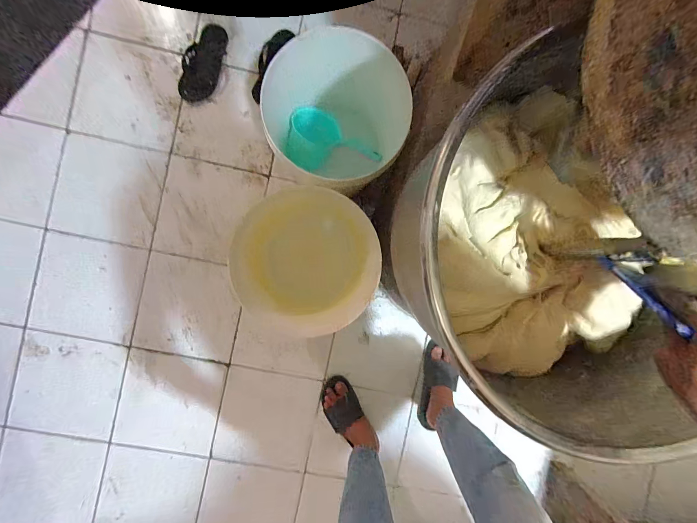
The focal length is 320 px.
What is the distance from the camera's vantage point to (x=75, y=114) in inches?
35.29

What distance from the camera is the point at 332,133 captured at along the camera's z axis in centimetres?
88.6

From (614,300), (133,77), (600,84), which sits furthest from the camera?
(133,77)

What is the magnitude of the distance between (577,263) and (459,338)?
8.43 inches

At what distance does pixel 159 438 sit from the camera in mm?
988

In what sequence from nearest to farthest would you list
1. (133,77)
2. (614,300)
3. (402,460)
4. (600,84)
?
1. (600,84)
2. (614,300)
3. (133,77)
4. (402,460)

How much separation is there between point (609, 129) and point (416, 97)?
75.5 cm

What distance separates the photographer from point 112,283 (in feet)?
3.06

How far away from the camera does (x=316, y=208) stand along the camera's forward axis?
1004mm

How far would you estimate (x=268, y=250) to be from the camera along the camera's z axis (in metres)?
0.97

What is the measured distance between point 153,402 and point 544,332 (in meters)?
1.06

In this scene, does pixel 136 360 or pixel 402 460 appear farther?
pixel 402 460

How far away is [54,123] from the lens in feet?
2.91

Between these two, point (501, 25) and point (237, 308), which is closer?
point (501, 25)

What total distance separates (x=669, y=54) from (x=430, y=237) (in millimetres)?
213

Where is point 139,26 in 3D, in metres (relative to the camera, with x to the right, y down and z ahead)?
(-0.586, -0.658, 0.895)

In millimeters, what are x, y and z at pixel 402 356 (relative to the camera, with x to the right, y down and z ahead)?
(176, 311, 1052)

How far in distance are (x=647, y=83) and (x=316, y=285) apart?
0.88 meters

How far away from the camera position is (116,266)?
36.85 inches

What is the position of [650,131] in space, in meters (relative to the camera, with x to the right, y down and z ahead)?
(0.220, -0.095, 0.233)

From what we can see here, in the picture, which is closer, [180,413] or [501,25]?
[501,25]

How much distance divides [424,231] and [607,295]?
1.181 ft

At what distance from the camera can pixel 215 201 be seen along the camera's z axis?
0.96 m
